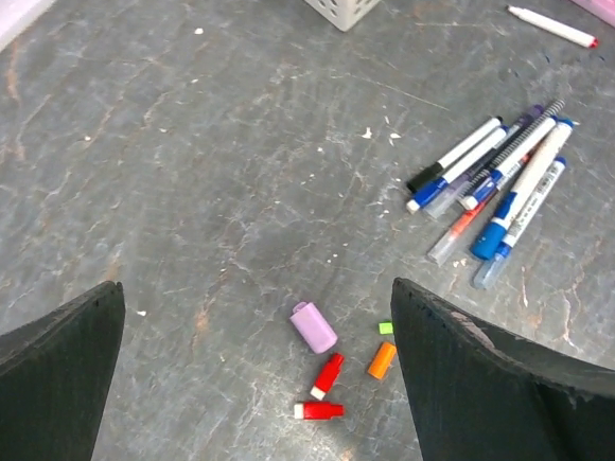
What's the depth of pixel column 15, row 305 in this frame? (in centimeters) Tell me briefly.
Estimated at 41.3 centimetres.
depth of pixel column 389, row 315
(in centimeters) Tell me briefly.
Its depth is about 40.5 centimetres.
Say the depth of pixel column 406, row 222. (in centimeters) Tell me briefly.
41.9 centimetres or so.
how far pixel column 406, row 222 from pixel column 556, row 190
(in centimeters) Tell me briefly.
13.1 centimetres or so.
